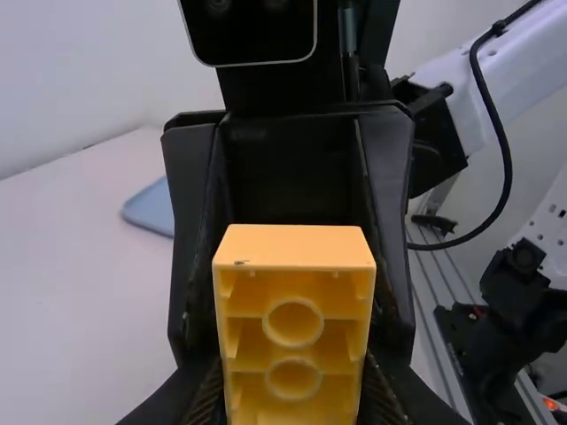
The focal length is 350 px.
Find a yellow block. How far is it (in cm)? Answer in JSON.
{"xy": [294, 285], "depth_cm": 6.8}
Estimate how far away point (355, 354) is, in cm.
7.3
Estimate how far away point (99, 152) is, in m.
0.693
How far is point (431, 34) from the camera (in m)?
0.670
